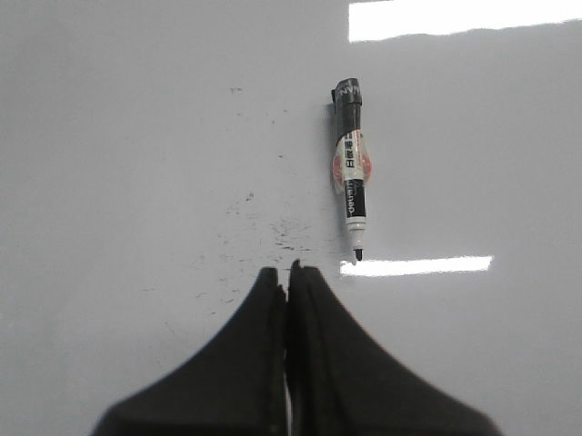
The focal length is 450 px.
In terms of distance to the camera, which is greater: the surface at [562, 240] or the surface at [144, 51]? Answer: The surface at [144, 51].
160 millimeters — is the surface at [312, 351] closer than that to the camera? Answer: Yes.
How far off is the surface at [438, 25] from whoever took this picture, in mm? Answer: 370 millimeters.
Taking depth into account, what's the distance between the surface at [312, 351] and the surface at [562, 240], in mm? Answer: 320 millimeters.
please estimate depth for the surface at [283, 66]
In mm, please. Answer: 371 millimeters.
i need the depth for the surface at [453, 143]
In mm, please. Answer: 350 millimeters.
